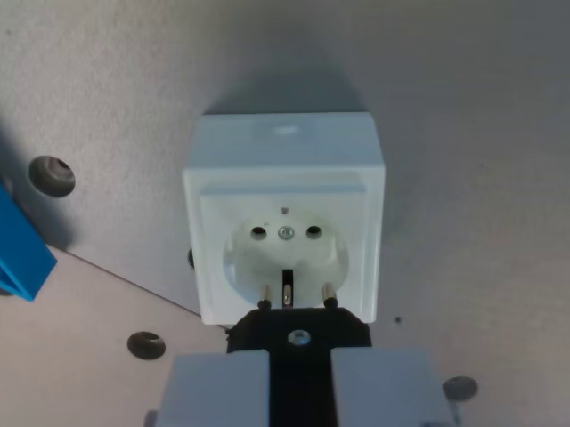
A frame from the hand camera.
> From where this photo was taken, how far away is the spot at pixel [305, 173]?
About 16.1cm.
> Compared with the spot at pixel [318, 38], is the spot at pixel [439, 226] farther from the camera?
Yes.
> From where this photo was taken, how far away is the spot at pixel [98, 213]?
About 22.2cm.
> Can you tell how far the spot at pixel [513, 156] is from the camera?
About 20.5cm.
> How far away does the spot at pixel [248, 97] sit from the point where this was shot?
About 19.6cm.
> How far is the spot at pixel [408, 68] from me, looking through this camera?
About 19.0cm.
> Tell me the distance between the spot at pixel [248, 97] and the spot at pixel [513, 156].
About 10.1cm.
